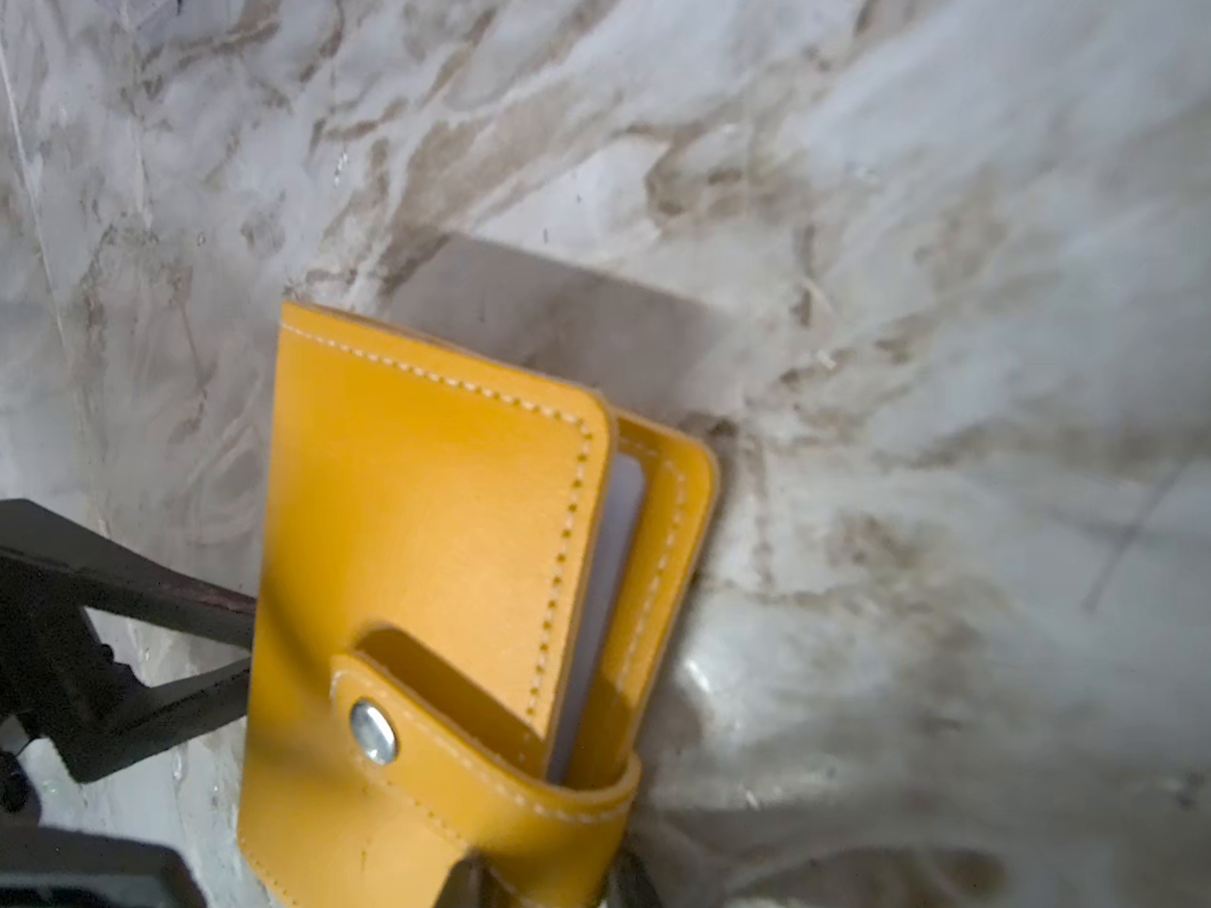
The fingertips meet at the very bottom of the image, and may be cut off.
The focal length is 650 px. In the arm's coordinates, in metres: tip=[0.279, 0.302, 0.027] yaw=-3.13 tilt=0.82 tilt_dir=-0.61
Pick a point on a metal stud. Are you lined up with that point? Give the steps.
Metal stud: at (373, 732)
Where the gripper would land, going straight down: (540, 890)
Error right in the image: about -0.018 m
Error up in the image: about 0.022 m
Image right, in the arm's axes = (cos(yaw), sin(yaw)) = (cos(-3.13), sin(-3.13)) = (-1.000, -0.012)
Image up, in the arm's axes = (-sin(yaw), cos(yaw)) = (0.012, -1.000)
Move = error right * image right + error up * image up = -0.018 * (-1.000, -0.012) + 0.022 * (0.012, -1.000) = (0.018, -0.022) m
Goal = tip + move = (0.279, 0.302) + (0.018, -0.022) = (0.297, 0.280) m
Distance to move = sqrt(0.018^2 + (-0.022)^2) = 0.028 m
Lined up (within 0.02 m)? 0.028 >= 0.02, so no
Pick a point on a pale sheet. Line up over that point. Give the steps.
Pale sheet: at (621, 531)
Where the gripper would land, going straight down: (540, 890)
Error right in the image: about 0.017 m
Error up in the image: about 0.050 m
Image right, in the arm's axes = (cos(yaw), sin(yaw)) = (cos(-3.13), sin(-3.13)) = (-1.000, -0.012)
Image up, in the arm's axes = (-sin(yaw), cos(yaw)) = (0.012, -1.000)
Move = error right * image right + error up * image up = 0.017 * (-1.000, -0.012) + 0.050 * (0.012, -1.000) = (-0.016, -0.050) m
Goal = tip + move = (0.279, 0.302) + (-0.016, -0.050) = (0.263, 0.252) m
Distance to move = sqrt((-0.016)^2 + (-0.050)^2) = 0.052 m
Lined up to begin with (within 0.02 m)? 0.052 >= 0.02, so no
